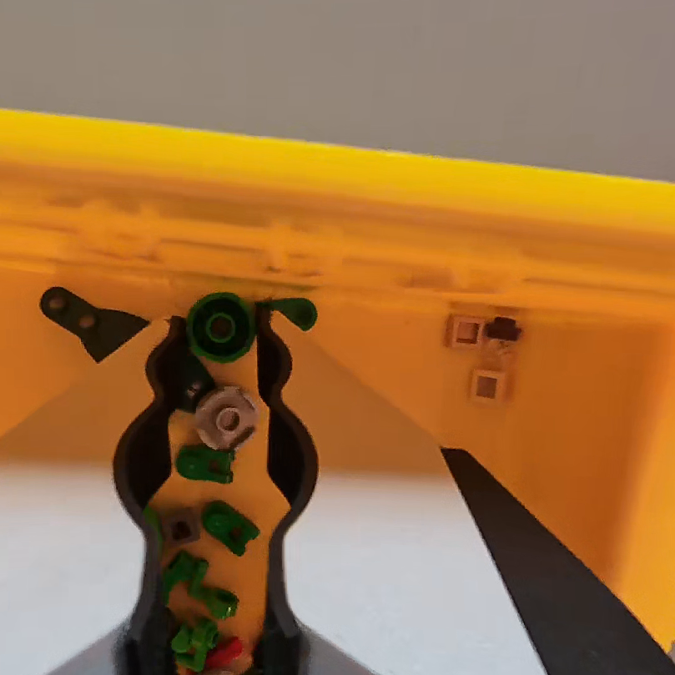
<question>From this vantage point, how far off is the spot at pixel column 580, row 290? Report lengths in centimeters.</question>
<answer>10.4 centimetres.</answer>
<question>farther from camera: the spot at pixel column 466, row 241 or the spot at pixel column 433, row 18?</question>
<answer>The spot at pixel column 433, row 18.</answer>
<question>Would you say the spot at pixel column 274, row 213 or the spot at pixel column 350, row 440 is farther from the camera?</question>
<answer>The spot at pixel column 350, row 440.</answer>
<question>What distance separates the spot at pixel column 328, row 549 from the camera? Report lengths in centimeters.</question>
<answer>7.9 centimetres.</answer>
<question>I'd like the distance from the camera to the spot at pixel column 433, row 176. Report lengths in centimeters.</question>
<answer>6.2 centimetres.</answer>
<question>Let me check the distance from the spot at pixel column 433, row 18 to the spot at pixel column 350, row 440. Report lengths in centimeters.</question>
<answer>10.9 centimetres.</answer>
